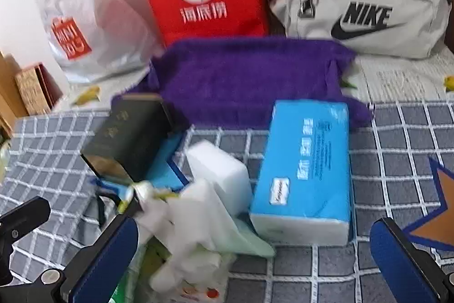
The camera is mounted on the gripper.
Q: Depth check: which is nearer the camera, the blue tissue box or the fuzzy purple towel at pixel 220,82?
A: The nearer one is the blue tissue box.
Q: Tell me how wide the blue tissue box is. Answer in inches.
A: About 3.4 inches, judging by the image.
